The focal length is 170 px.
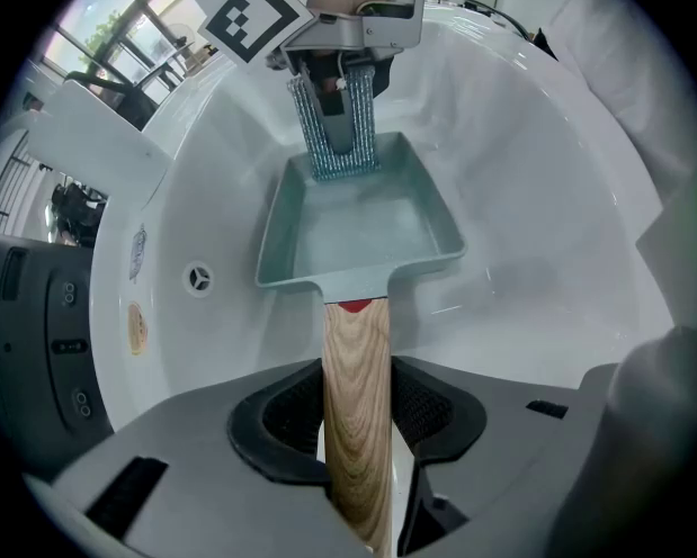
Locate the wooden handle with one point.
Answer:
(356, 350)

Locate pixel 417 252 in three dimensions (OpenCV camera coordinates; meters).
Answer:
(0.063, -0.024, 0.149)

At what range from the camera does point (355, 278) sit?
0.370 feet

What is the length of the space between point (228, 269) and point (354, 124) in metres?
0.19

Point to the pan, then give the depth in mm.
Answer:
(358, 232), 164 mm

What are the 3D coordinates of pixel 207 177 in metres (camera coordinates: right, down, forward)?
(-0.125, -0.090, 0.112)

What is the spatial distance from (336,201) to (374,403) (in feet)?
0.62

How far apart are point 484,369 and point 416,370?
10.3 centimetres

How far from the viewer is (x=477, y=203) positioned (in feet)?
0.52

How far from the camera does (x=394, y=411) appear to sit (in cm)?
8.2

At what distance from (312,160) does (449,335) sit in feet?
0.79

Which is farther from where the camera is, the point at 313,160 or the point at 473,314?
the point at 313,160

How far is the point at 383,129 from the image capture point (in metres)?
0.20

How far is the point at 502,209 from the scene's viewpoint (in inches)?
5.75

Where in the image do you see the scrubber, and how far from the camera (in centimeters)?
(334, 128), 13.5 centimeters

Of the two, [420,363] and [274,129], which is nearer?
[420,363]

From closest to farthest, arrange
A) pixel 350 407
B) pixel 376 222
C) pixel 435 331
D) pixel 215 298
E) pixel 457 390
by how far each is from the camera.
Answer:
pixel 457 390, pixel 350 407, pixel 215 298, pixel 435 331, pixel 376 222

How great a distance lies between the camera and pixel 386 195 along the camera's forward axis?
0.583 ft

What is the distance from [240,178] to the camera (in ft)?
0.49

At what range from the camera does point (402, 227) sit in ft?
0.52
